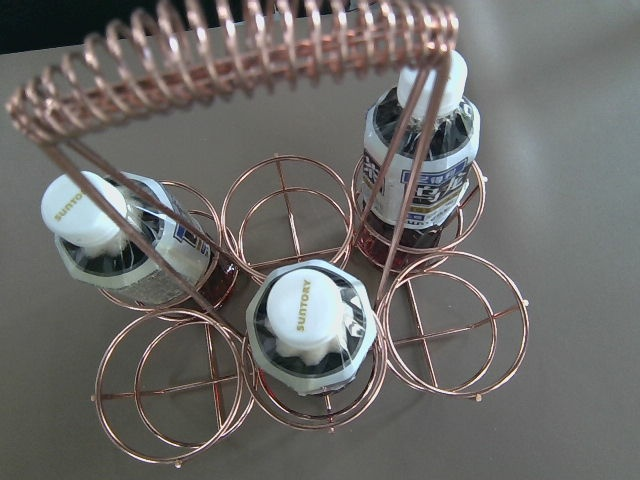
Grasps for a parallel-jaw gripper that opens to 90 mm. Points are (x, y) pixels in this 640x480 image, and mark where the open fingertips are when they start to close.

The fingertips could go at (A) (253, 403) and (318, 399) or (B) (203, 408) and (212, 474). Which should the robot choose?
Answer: B

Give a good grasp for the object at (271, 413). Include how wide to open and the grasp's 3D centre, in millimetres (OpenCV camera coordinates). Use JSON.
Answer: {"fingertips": [[192, 425], [260, 419]], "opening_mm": 48, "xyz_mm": [-66, 125, 324]}

